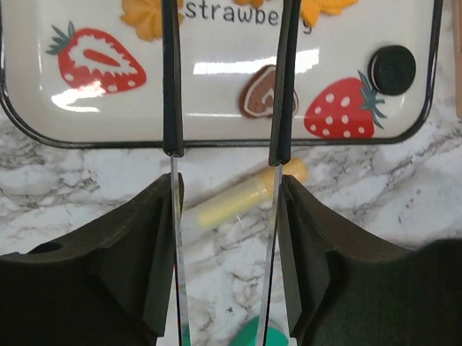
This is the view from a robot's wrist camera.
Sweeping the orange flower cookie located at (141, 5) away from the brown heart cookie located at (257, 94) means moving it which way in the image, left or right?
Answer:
left
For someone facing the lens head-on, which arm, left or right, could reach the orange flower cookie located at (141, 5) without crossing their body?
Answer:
right
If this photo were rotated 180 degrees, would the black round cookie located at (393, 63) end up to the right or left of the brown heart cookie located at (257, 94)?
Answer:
left
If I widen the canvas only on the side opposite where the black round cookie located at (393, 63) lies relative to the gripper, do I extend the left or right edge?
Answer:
left
